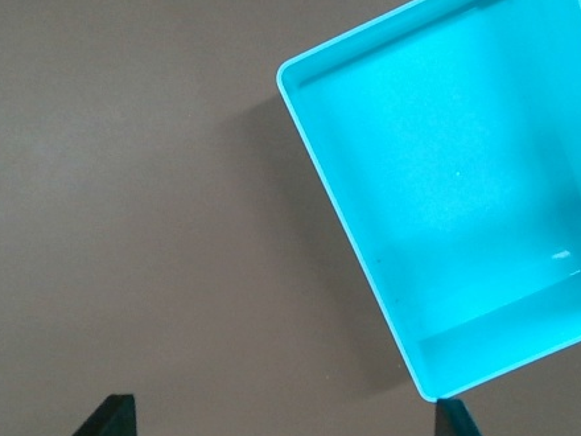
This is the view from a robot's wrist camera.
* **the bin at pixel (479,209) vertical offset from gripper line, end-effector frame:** up: 3cm
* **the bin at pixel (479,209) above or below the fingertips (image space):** above
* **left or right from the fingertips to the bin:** right
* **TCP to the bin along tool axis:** 36cm
